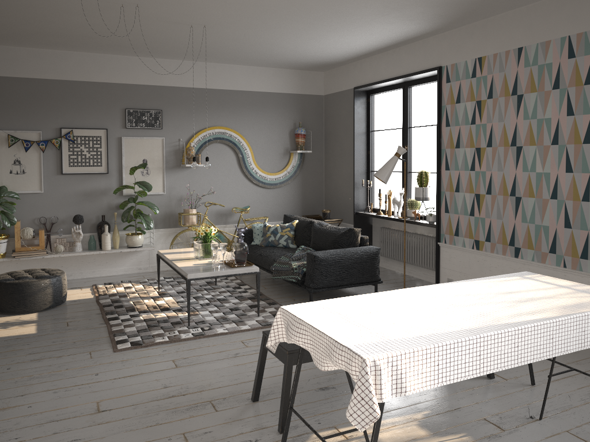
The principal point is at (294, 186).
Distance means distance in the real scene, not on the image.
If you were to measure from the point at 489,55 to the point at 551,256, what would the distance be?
2089 mm

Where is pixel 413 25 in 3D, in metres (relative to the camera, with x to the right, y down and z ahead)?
(1.27, -1.73, 5.45)

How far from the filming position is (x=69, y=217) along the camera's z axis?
22.1ft

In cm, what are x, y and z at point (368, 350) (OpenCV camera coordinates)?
(30, 66, 205)

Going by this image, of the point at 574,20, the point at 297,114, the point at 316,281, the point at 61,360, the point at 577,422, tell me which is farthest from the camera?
the point at 297,114

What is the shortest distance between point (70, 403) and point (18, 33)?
4.28 meters

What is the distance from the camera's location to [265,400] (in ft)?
10.8

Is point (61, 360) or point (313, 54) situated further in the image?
point (313, 54)

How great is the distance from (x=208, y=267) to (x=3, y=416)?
87.1 inches

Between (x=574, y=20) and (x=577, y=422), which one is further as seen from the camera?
(x=574, y=20)

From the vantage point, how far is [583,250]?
4338mm

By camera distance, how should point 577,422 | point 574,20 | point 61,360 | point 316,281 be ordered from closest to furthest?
point 577,422, point 61,360, point 574,20, point 316,281

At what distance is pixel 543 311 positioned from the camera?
2576 mm

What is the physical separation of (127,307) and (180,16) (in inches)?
120

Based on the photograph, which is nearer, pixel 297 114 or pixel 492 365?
pixel 492 365

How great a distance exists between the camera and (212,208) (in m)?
7.58

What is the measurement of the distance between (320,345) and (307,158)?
6.07 metres

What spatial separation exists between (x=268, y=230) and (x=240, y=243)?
183 centimetres

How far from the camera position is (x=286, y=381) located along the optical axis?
9.58ft

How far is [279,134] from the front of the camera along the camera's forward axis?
8.00m

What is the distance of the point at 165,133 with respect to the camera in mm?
7233

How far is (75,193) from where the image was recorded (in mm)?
6751

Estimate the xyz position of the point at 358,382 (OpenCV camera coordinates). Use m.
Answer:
(0.24, 0.75, 1.94)
